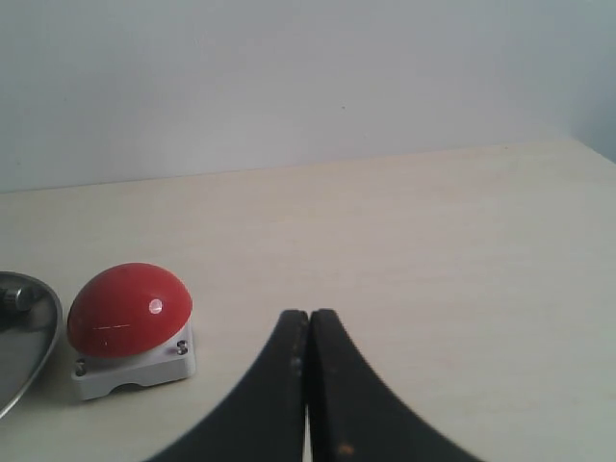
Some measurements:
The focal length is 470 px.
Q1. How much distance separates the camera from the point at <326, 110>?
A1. About 698 millimetres.

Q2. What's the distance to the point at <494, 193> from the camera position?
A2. About 612 millimetres.

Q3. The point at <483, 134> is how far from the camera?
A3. About 741 millimetres.

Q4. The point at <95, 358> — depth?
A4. About 358 millimetres.

